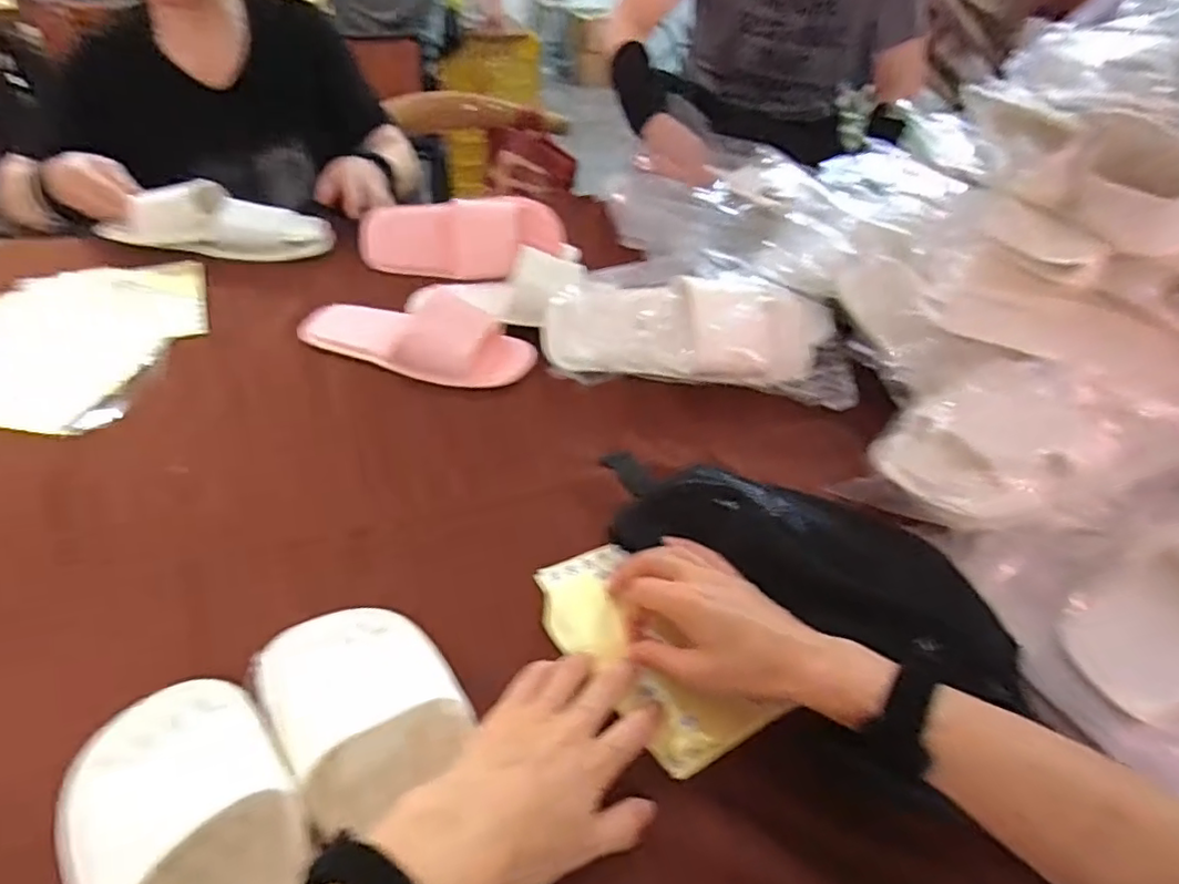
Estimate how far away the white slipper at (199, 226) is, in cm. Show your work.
Edge pixels: (128, 206), (335, 238)
Actual size across the line of sight ≈ 25.7 cm
Size in the image = sqrt((335 - 128)^2 + (238 - 206)^2) = 209 px
Focal length ≈ 660 px
Depth = focal length * actual size / size in the image = 660 * 25.7 / 209 = 81.2 cm
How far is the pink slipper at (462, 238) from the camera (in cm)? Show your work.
Edge pixels: (358, 249), (565, 233)
Actual size across the line of sight ≈ 25.1 cm
Size in the image = sqrt((565 - 358)^2 + (249 - 233)^2) = 208 px
Depth = focal length * actual size / size in the image = 660 * 25.1 / 208 = 79.6 cm
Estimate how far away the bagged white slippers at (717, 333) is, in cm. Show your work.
Edge pixels: (540, 325), (851, 366)
Actual size across the line of sight ≈ 32.5 cm
Size in the image = sqrt((851 - 540)^2 + (366 - 325)^2) = 314 px
Depth = focal length * actual size / size in the image = 660 * 32.5 / 314 = 68.3 cm
